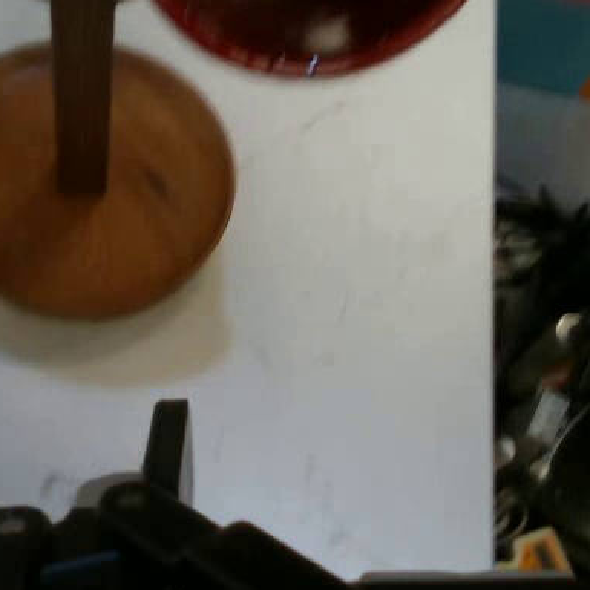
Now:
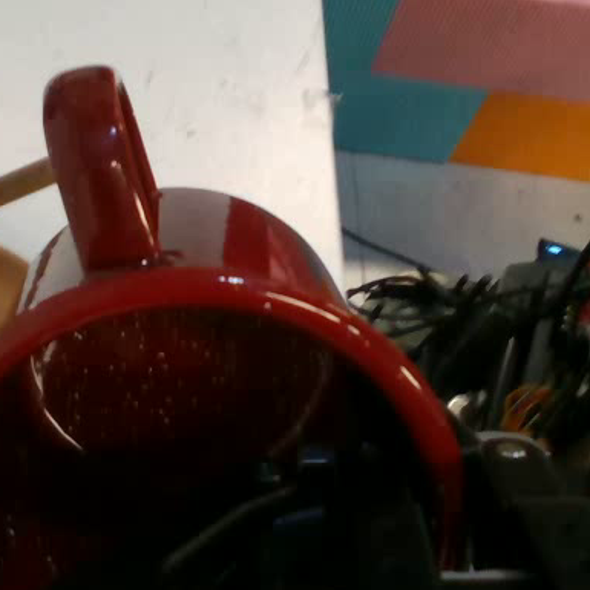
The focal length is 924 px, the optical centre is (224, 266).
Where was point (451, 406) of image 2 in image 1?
[561, 322]
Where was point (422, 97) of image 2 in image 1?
[561, 21]
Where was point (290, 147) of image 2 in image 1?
hidden
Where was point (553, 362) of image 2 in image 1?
out of view
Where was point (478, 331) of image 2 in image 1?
out of view
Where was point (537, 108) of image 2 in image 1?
out of view
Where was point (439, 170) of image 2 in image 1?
[566, 103]
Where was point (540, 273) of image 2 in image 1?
out of view
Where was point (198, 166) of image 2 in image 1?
hidden
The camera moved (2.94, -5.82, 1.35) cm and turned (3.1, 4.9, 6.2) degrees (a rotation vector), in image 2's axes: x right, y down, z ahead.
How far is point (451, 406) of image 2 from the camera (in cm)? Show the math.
Same point in image 1: (561, 322)
Lens distortion: small
Without the rotation = (561, 322) rotated by (-3.1, -4.9, -6.2) degrees = (482, 338)
Parallax in y = 338 − 406 = -68 px
Pixels from centre = 338 − 266 = 72 px
Depth = (focal length × move down − pixels from centre × move ahead) / parallax = (924 × (-5.82) − 72 × 1.35) / (-68) = (-5377.68 − 97.2) / (-68) = -5474.88 / (-68) = 80.5 cm
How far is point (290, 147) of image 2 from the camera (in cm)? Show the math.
Same point in image 1: hidden, so can't triangulate
Depth by eye ≈ 52.6 cm
